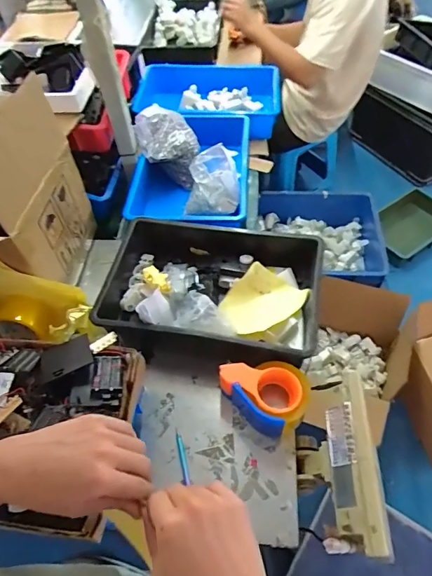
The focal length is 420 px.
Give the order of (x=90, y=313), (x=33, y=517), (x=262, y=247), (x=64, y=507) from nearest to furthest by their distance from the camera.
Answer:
(x=64, y=507) < (x=33, y=517) < (x=90, y=313) < (x=262, y=247)

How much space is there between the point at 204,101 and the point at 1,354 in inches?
38.45

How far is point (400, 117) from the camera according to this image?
2.062 meters

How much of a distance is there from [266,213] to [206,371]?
1111mm

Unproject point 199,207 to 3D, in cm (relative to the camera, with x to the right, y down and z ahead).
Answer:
(-4.0, -19.7, 102.3)

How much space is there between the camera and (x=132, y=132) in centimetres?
100.7

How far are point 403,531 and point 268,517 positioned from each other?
30.20 inches

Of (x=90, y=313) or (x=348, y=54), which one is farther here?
(x=348, y=54)

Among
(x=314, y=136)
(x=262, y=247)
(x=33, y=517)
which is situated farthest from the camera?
(x=314, y=136)

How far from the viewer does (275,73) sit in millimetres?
1346

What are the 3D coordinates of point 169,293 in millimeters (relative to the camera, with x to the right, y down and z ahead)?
(-93, 12, 827)

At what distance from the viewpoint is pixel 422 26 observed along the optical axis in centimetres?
224.0

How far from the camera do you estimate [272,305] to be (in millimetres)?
836

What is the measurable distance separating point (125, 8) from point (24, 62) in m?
1.519

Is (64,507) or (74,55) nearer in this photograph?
(64,507)

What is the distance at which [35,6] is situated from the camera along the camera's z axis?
1.948m

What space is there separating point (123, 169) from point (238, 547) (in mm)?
981

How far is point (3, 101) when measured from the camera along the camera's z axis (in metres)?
0.922

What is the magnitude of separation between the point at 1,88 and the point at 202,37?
93.2 cm

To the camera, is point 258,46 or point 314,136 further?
point 314,136

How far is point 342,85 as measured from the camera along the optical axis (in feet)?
4.871

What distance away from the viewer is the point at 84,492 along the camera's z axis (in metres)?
0.343

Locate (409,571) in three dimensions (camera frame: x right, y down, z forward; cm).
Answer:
(51.6, 75.8, 111.3)
